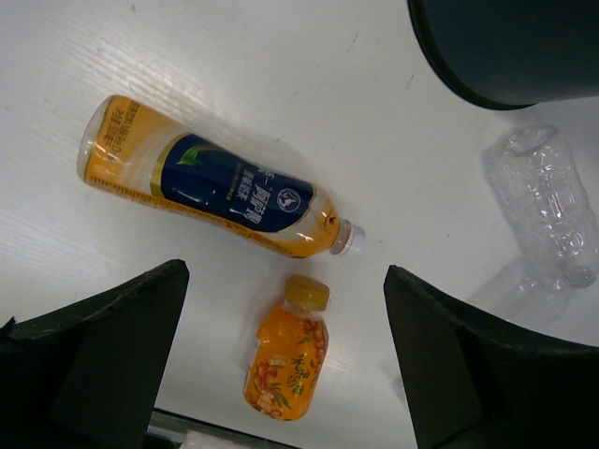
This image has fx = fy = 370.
Set the gripper width for the orange juice bottle at (x=292, y=336): how wide is it? Give it in centimeters.
6.0
Checking: how far is the orange juice bottle at (x=292, y=336) from my camera right now? Give it in centimeters.
30.6
Work out how long the orange juice bottle at (x=292, y=336) is. Give it in centimeters.
11.8
